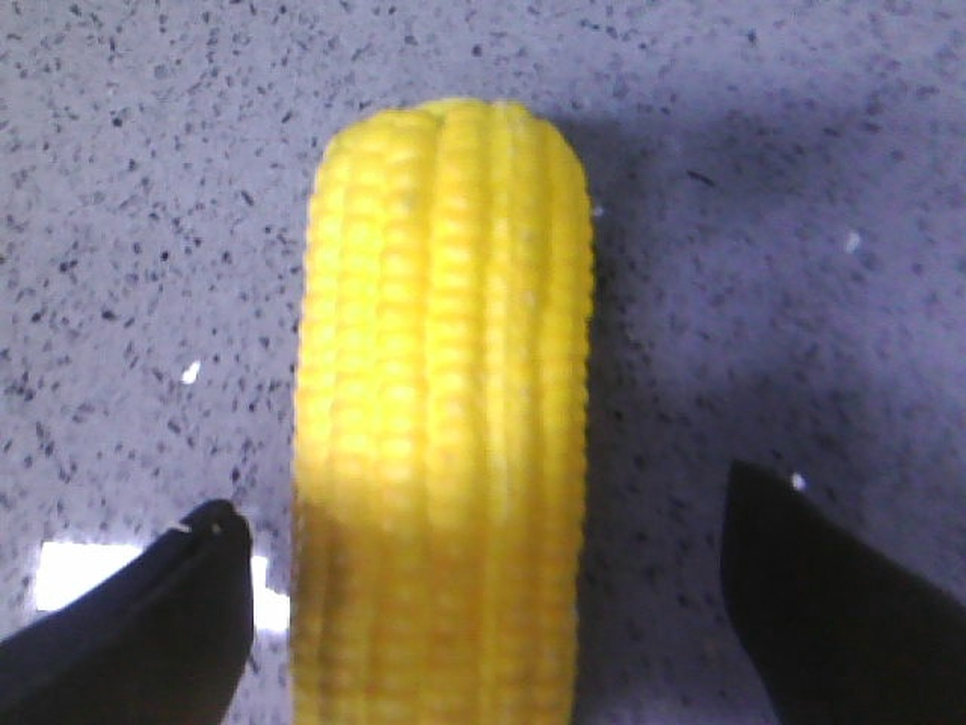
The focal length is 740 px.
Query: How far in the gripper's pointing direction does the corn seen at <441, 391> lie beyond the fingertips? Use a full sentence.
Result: Along the gripper's pointing direction, the corn seen at <441, 391> lies ahead of the fingertips by 0.006m.
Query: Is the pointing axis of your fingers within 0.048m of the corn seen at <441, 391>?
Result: Yes
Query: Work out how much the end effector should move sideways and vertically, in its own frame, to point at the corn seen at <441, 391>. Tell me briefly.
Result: Move 0.009m left and 0.024m up.
